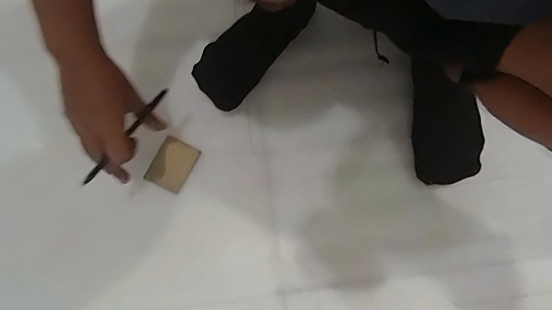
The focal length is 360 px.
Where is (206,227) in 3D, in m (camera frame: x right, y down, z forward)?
(-0.097, 0.101, 0.498)

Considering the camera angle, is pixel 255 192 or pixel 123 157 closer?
pixel 123 157

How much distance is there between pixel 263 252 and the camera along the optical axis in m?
0.500

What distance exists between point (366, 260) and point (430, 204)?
0.124 meters

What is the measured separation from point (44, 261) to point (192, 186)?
0.787 ft

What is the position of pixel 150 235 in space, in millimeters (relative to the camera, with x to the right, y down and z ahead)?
(-178, 115, 507)

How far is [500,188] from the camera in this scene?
0.519m

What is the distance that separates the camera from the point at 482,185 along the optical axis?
0.520 metres

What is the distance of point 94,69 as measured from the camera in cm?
40.1

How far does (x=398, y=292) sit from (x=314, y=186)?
18.5 cm

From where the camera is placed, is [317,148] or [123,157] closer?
[123,157]

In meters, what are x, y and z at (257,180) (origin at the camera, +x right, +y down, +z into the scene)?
(-0.027, 0.037, 0.519)

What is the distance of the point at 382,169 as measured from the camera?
53.6 cm

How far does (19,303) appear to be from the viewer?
486mm

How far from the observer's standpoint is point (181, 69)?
1.772 ft

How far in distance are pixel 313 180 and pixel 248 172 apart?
9.7cm

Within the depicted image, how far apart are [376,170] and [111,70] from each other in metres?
0.382

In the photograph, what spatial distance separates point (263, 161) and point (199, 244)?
0.147 m

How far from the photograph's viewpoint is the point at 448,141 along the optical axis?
0.538 metres

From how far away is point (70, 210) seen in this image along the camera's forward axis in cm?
54.5

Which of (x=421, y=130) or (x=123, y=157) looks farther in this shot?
(x=421, y=130)
